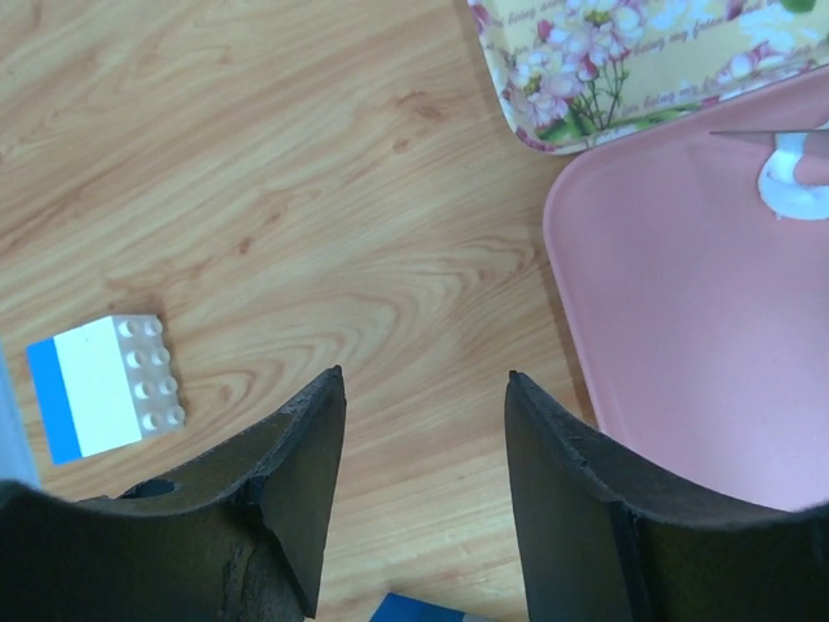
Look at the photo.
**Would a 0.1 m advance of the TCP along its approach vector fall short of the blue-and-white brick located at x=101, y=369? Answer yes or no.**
No.

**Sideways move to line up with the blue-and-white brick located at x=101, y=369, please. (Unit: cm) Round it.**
16 cm left or so.

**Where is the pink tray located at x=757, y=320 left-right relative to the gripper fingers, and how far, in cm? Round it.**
13 cm right, approximately.

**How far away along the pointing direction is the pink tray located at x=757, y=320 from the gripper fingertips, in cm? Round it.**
6 cm along the approach axis.

